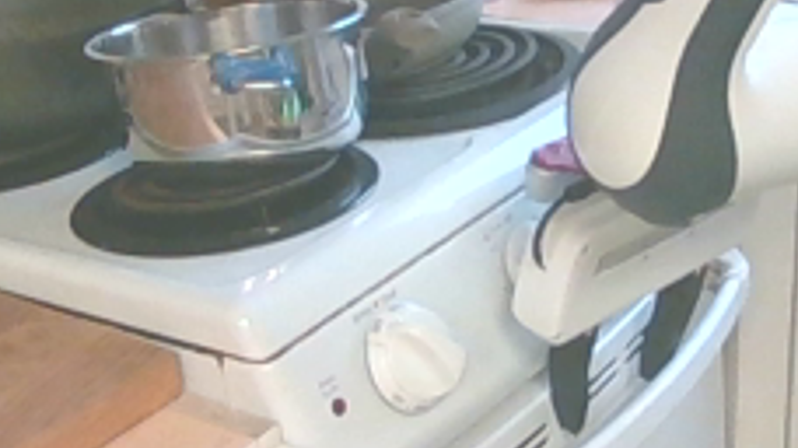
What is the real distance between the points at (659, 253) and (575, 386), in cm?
9.7
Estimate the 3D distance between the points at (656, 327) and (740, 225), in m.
0.089
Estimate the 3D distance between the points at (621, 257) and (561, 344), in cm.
7.3
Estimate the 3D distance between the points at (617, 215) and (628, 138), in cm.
14.8
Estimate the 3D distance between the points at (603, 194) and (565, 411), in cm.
16.1
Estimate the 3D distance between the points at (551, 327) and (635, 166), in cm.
16.9
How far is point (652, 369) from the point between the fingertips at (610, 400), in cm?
4.1
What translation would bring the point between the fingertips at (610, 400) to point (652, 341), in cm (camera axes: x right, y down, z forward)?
2.9, -3.7, 1.5
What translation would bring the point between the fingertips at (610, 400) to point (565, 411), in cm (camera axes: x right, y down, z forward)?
-3.1, 0.0, -4.1
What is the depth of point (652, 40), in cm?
63.2
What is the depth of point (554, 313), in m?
0.776
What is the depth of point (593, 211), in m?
0.778
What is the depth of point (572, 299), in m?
0.782
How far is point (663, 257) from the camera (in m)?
0.839
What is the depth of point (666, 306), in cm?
90.6
